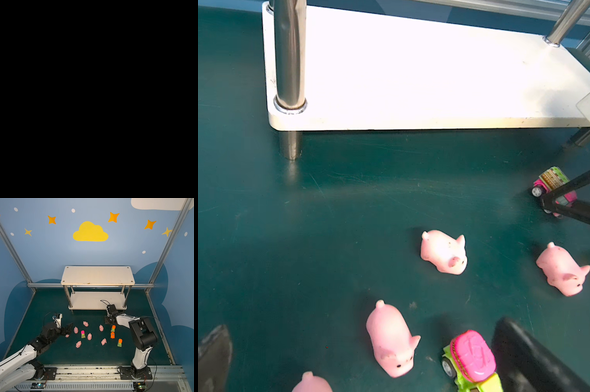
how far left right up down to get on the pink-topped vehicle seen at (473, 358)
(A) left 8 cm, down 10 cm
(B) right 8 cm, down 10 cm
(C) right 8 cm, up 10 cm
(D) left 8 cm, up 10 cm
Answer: (B) right 8 cm, down 10 cm
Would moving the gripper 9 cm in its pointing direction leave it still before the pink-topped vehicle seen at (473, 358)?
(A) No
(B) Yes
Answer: (A) No
